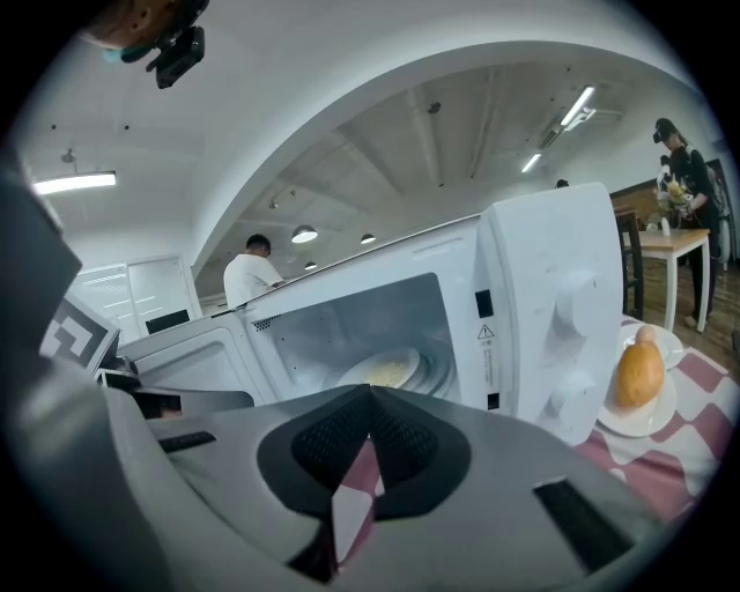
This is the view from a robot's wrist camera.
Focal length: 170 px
> Does the point at (235, 371) fall at a range of less than 40 centimetres from the camera? Answer yes or no.
yes
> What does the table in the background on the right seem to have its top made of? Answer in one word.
Wood
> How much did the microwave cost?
Can't tell from the photo
> What's the range from the camera to the point at (527, 325)? Write numbers in words.
nine centimetres
> The point at (399, 146) to the plate @ (389, 371), how far? Write numbers in words.
three hundred forty-three centimetres
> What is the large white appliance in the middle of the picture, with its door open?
A microwave oven
> camera to the plate @ (389, 371) distance pls
Write numbers in words.
twenty-eight centimetres
